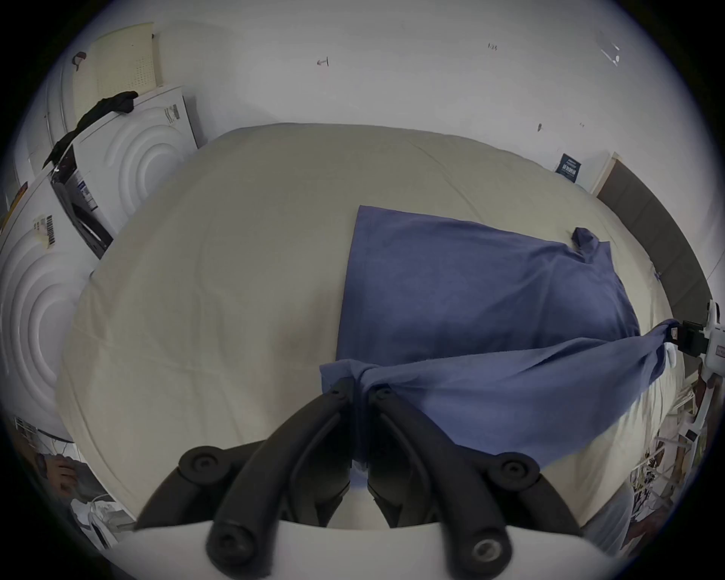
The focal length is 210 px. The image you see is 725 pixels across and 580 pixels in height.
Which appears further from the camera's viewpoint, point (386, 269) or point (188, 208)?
point (188, 208)

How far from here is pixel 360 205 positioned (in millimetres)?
302

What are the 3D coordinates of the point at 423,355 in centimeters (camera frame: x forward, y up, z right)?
(18.6, -5.9, 5.6)

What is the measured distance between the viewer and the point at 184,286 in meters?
0.217

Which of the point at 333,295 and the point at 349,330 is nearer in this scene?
the point at 349,330

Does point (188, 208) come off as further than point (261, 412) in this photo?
Yes

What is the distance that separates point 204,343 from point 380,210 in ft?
0.931

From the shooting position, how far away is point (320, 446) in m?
0.061

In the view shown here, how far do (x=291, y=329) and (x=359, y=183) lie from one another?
278 mm

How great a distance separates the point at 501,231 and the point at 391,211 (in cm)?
18.8

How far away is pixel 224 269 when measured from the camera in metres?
0.234

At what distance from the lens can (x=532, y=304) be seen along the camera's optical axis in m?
0.221

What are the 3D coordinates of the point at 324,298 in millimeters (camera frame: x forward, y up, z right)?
(217, -7, -39)

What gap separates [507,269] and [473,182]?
0.836 feet

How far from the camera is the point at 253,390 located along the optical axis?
16.2 cm

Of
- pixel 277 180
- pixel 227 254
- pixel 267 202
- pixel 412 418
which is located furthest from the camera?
pixel 277 180

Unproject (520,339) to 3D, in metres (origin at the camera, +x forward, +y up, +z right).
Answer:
(0.193, -0.054, 0.176)

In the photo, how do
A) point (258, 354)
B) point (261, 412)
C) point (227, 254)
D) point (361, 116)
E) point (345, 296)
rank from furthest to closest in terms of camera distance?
1. point (361, 116)
2. point (227, 254)
3. point (345, 296)
4. point (258, 354)
5. point (261, 412)

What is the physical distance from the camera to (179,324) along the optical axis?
0.189m

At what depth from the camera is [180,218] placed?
0.297 m

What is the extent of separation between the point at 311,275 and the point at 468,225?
0.786 feet

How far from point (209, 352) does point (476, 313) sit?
0.286 metres

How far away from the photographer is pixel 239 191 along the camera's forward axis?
1.095 ft
